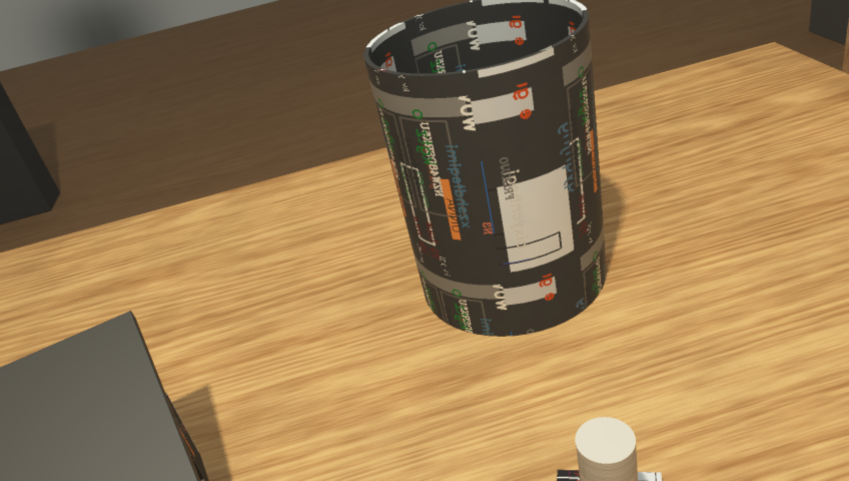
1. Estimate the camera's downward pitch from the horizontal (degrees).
32
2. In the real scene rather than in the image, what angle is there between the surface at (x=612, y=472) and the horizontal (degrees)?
90
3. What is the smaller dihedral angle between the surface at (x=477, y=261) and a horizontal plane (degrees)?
90
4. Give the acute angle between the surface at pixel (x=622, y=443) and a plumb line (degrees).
90
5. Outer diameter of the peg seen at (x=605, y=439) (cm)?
2.6
